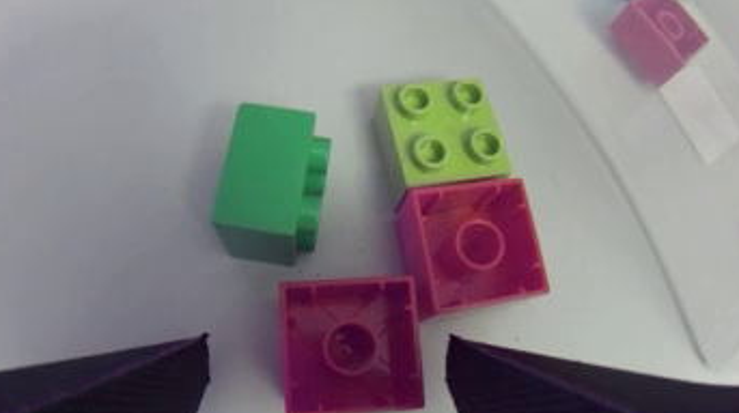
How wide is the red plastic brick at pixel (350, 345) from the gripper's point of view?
approx. 3.1 centimeters

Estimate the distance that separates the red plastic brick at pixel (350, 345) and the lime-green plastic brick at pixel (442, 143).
approx. 5.7 centimeters

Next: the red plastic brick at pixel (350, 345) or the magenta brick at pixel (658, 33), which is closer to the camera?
the red plastic brick

